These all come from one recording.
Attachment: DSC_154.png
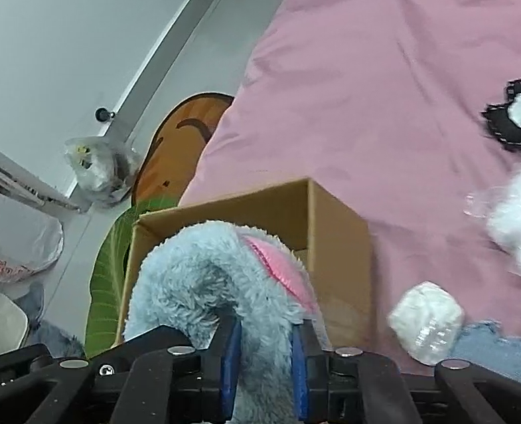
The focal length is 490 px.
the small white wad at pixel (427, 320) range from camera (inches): 11.3
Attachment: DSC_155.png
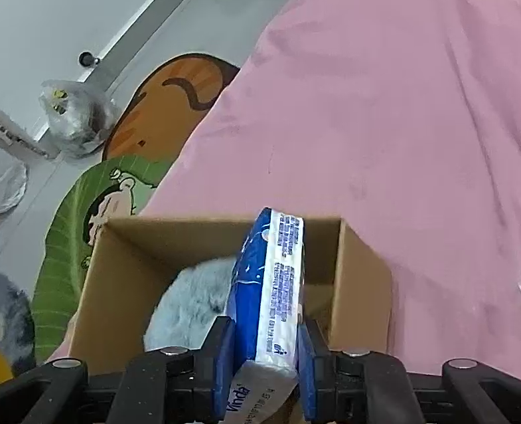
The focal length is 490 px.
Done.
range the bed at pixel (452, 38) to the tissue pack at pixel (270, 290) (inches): 11.9
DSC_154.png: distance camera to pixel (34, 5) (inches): 46.2
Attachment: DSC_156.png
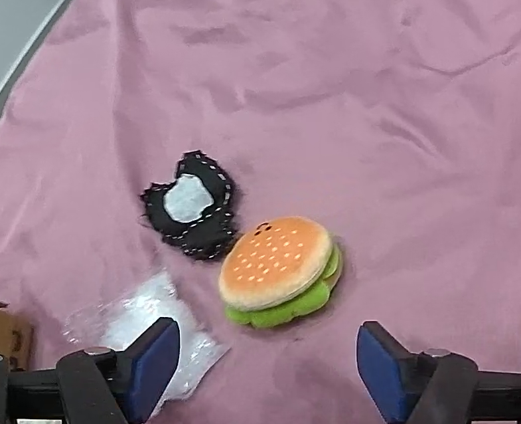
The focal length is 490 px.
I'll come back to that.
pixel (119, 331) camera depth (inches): 10.0
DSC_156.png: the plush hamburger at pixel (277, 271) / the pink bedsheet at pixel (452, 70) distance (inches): 6.1
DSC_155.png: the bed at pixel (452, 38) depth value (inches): 13.9
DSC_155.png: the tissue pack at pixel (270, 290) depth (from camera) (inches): 5.7
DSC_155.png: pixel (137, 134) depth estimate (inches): 46.9
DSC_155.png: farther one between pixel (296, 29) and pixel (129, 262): pixel (296, 29)
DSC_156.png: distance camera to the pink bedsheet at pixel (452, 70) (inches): 10.4
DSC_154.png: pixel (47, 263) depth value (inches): 53.7
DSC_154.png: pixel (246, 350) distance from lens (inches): 5.4
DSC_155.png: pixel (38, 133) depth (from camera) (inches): 49.2
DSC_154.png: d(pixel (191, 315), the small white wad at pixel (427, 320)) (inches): 7.3
